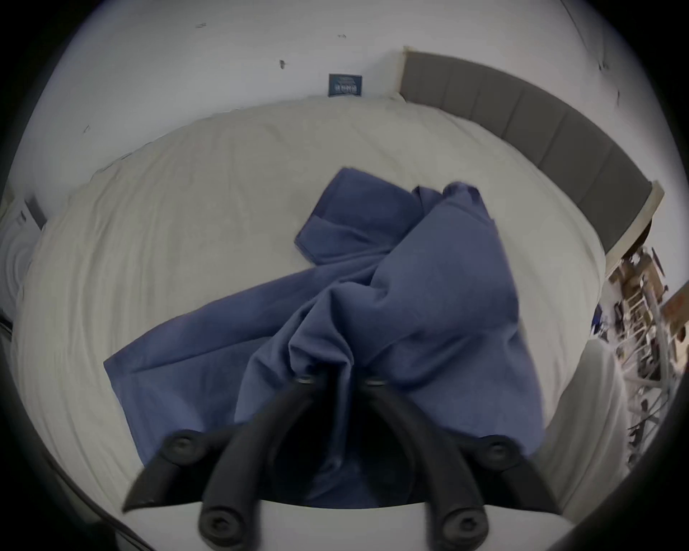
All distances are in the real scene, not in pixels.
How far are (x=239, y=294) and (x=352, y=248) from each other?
9.4cm

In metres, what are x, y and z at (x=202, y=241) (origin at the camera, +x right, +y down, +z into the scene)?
(-0.135, -0.033, 0.163)

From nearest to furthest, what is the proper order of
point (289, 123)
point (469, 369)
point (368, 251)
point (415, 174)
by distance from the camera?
point (469, 369), point (368, 251), point (415, 174), point (289, 123)

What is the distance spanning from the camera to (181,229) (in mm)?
167

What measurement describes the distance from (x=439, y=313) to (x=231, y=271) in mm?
157

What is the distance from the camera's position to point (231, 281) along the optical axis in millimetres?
147

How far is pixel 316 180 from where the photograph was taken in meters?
0.22

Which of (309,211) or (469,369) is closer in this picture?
(469,369)

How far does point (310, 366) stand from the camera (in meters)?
0.10

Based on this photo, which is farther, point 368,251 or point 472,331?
point 368,251

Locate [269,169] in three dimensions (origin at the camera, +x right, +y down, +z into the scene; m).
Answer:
(-0.098, -0.139, 0.231)

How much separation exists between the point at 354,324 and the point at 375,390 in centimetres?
4.4

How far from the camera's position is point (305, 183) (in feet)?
0.72

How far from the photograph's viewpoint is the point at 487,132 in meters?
0.45

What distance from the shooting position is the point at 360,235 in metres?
0.17

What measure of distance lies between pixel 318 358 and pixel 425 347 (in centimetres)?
6.4

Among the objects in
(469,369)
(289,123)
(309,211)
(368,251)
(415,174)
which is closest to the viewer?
(469,369)

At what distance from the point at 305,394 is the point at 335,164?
26.4cm

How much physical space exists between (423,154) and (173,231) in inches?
15.23

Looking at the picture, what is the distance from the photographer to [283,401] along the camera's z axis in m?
0.07

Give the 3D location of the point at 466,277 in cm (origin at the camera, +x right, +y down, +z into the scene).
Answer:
(8.0, 0.1, 12.1)

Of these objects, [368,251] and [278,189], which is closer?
[368,251]

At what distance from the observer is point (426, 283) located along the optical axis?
119mm
